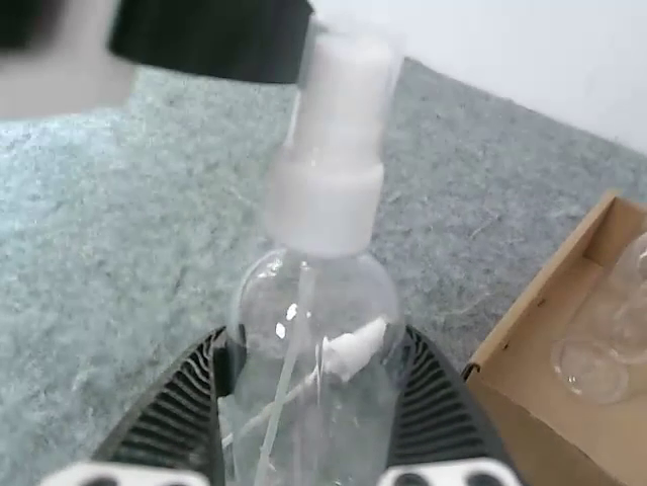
With the bottle at <315, 304> set to zero depth, the surface at <479, 277> sits at 158 mm.
With the surface at <183, 391> set to zero depth, the surface at <592, 144> sits at 268 mm.
With the surface at <306, 392> set to zero depth, the surface at <548, 33> sits at 242 mm.
The direct distance between the bottle at <315, 304> and the surface at <592, 144> works out to 343 mm.
The camera sees the surface at <612, 22> at a depth of 332 mm.
The surface at <612, 22> and the surface at <567, 133> sit about 83 mm from each other.
distance from the surface at <548, 33> to the surface at <306, 392> is roughly 360 mm
The estimated depth of the surface at <567, 133> from the camera is 373 mm.
